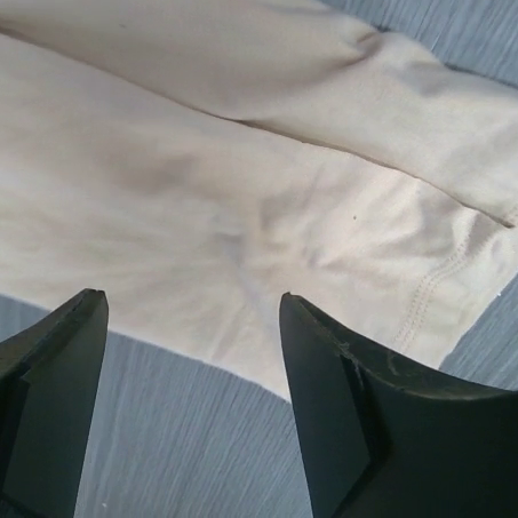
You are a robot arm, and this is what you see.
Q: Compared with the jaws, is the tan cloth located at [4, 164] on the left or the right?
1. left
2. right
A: 1.
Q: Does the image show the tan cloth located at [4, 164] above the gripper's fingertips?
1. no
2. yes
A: 2.
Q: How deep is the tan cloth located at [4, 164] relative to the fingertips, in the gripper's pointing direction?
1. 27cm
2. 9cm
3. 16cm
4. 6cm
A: 2.
